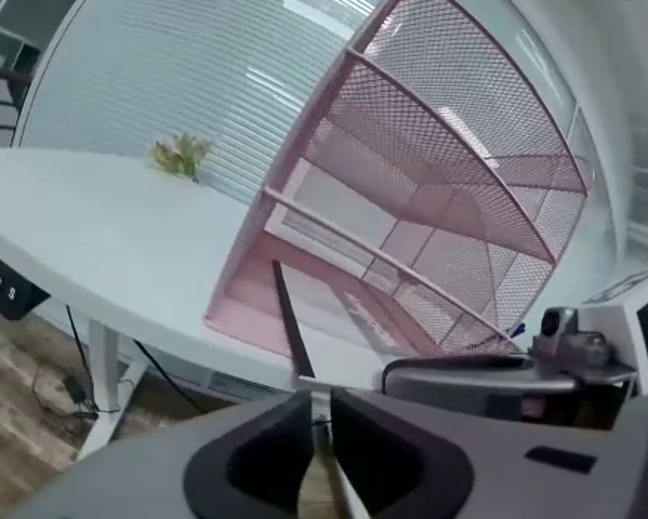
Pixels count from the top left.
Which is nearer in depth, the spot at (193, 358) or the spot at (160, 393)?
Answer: The spot at (193, 358) is in front.
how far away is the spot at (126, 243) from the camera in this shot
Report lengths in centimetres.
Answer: Looks like 13.9 centimeters.
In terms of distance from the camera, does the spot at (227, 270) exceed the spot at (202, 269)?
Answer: no
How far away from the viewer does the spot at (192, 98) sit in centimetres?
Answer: Roughly 52.2 centimeters.
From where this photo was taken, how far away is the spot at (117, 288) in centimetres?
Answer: Depth: 9.8 centimeters.
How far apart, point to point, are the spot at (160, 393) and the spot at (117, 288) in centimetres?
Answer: Looks like 94.9 centimeters.
